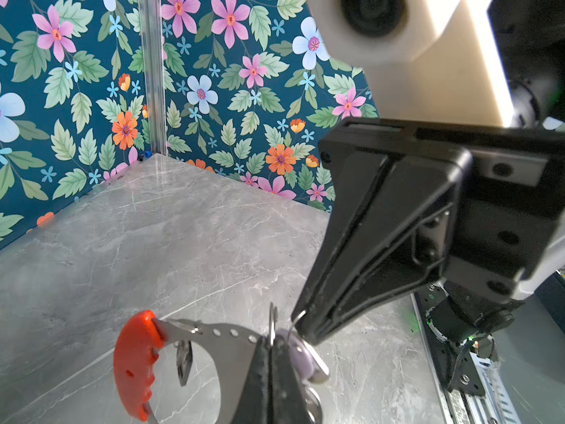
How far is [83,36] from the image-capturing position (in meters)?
0.415

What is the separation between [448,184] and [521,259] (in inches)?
1.95

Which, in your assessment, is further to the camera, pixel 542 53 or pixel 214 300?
pixel 214 300

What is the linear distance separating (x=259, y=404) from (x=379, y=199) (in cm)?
7.8

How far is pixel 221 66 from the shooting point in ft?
1.895

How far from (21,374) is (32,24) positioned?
17.73 inches

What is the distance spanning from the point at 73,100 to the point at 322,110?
1.700 ft

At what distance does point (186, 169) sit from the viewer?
64.5 cm

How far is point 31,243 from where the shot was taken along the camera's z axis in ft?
1.230

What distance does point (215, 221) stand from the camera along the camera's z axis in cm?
52.7

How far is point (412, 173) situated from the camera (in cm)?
9.5

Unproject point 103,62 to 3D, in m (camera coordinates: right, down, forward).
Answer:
(-0.363, -0.283, 0.467)

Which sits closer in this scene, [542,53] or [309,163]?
[542,53]

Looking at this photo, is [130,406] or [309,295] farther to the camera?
[130,406]

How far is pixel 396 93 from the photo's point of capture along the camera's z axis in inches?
4.14

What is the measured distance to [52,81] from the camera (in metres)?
0.385

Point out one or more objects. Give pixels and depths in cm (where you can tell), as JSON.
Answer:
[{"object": "key", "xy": [302, 358], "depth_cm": 9.8}, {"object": "keyring", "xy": [226, 334]}]

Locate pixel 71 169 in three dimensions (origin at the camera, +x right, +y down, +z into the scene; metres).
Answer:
(-0.425, -0.081, 0.459)
